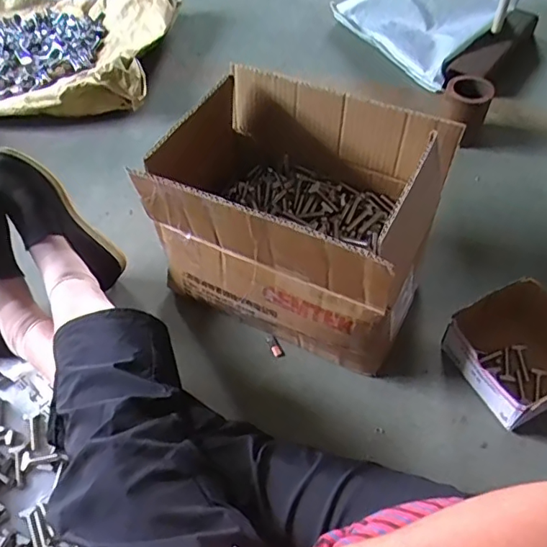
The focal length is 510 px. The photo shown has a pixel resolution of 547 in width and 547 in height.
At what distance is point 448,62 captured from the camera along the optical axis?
0.98m

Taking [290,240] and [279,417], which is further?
[279,417]

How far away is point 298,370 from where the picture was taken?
28.70 inches

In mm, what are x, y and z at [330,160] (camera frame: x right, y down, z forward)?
(83, -164, 741)

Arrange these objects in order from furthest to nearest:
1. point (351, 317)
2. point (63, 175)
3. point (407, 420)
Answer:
1. point (63, 175)
2. point (407, 420)
3. point (351, 317)

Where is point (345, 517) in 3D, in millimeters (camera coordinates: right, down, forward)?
(58, 198, 414)

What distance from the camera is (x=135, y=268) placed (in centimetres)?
90.8

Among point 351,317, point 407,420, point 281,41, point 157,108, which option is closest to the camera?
point 351,317

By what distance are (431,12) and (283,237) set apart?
2.441ft

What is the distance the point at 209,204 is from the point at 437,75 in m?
0.67

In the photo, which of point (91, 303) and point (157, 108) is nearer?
point (91, 303)

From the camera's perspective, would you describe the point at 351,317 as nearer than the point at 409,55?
Yes

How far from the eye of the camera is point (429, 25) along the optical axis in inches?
39.79

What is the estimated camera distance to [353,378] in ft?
2.34

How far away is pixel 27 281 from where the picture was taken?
0.76 meters

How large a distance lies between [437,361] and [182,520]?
0.45 m

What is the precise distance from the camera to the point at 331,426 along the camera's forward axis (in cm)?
68.9

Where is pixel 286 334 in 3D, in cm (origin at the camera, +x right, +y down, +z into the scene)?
(1.9, 8.6, 72.1)

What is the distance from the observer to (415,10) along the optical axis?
3.361 ft

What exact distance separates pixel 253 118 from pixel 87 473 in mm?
532

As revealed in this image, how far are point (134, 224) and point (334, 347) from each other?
0.44 meters

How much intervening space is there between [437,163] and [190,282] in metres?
0.37

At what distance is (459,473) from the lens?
2.098ft
